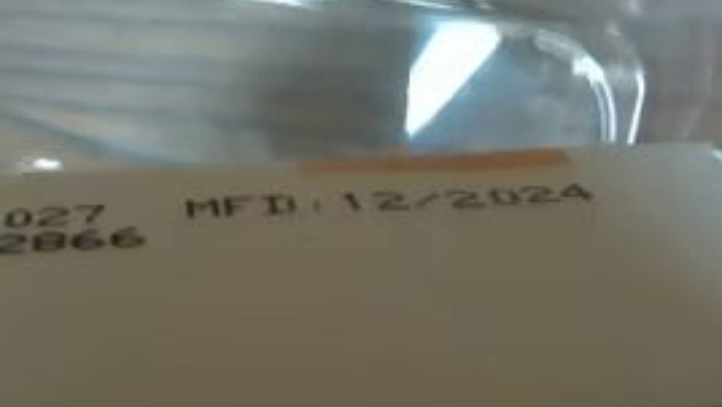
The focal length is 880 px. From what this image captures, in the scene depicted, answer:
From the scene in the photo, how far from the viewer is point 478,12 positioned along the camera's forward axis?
21.8cm

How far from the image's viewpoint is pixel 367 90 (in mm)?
220

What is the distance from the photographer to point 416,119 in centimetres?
22.1

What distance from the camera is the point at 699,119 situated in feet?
0.728

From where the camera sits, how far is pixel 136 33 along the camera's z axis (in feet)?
0.714

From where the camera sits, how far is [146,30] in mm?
218

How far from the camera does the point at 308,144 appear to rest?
222mm
